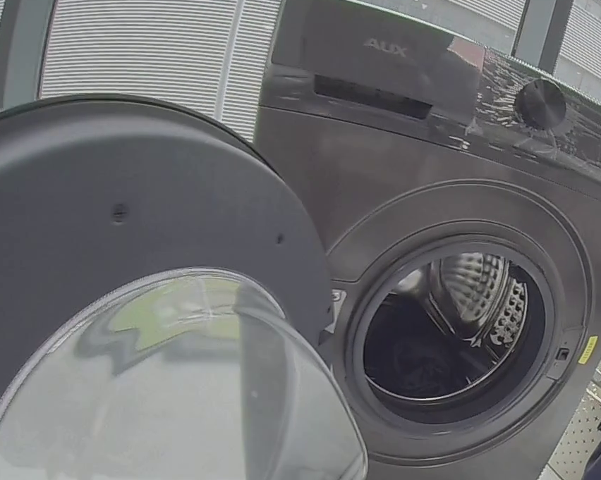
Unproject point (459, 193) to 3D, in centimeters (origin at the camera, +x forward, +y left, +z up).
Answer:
(39.6, -17.5, 5.9)

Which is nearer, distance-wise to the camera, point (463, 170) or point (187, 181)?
point (187, 181)

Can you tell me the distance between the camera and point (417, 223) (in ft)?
1.339

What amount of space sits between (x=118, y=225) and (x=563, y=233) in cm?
48.2

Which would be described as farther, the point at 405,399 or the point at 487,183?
the point at 405,399

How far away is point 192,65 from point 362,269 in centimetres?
89.5

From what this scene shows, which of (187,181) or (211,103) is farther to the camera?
(211,103)

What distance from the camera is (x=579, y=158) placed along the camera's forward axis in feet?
1.202

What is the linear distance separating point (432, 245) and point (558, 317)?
0.247 meters

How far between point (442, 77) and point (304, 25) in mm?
144

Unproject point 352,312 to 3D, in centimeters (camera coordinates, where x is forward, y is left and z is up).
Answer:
(43.5, -6.0, -8.6)

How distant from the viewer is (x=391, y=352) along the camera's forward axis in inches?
24.66

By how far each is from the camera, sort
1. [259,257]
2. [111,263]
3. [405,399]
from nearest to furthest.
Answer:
1. [111,263]
2. [259,257]
3. [405,399]

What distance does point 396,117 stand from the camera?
37.1cm

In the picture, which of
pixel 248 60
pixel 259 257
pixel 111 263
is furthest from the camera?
pixel 248 60

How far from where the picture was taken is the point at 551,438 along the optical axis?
1.630 feet

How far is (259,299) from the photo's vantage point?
0.261m

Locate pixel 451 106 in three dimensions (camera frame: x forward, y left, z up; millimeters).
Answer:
(359, -144, 145)

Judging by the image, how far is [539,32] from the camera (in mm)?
933

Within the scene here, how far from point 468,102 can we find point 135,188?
1.083 ft

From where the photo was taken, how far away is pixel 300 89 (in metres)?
0.367

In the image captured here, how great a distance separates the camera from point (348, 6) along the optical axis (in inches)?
13.69

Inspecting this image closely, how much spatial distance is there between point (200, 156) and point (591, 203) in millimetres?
463
